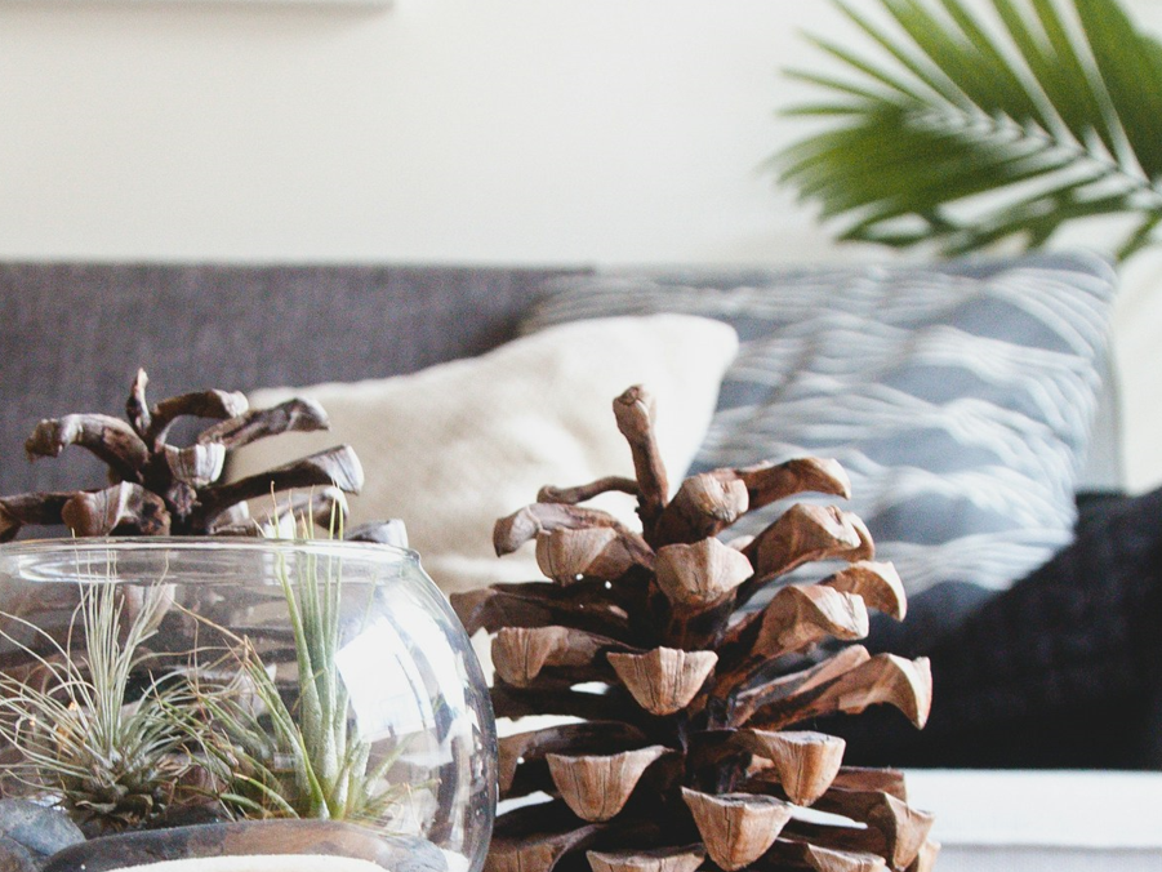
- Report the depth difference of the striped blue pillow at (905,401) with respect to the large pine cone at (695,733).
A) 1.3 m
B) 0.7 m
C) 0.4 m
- B
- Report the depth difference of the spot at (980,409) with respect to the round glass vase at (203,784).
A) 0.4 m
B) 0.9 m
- B
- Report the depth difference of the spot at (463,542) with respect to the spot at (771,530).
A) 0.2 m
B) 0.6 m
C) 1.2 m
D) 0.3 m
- B
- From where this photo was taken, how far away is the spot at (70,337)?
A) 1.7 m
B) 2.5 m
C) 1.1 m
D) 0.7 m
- A
